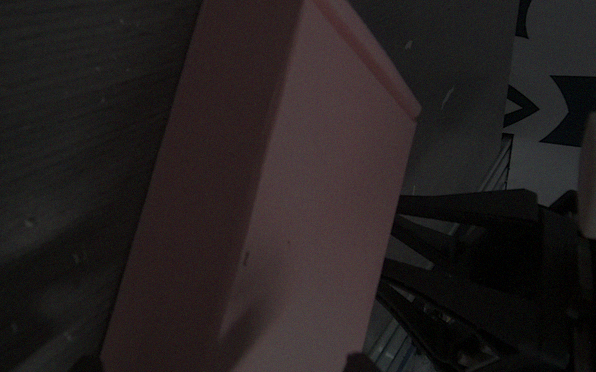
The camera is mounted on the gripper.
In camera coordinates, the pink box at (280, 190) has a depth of ninety-seven millimetres.
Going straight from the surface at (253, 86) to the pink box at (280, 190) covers twenty-six millimetres.
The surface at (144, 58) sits one hundred one millimetres from the camera.
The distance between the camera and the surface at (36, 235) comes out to eighty-five millimetres.
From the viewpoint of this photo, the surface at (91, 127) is ninety-two millimetres away.
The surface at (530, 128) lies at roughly six hundred eighty-six millimetres from the camera.
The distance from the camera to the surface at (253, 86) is ninety-five millimetres.
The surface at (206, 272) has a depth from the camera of ninety-one millimetres.
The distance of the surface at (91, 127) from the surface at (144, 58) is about twenty-five millimetres.
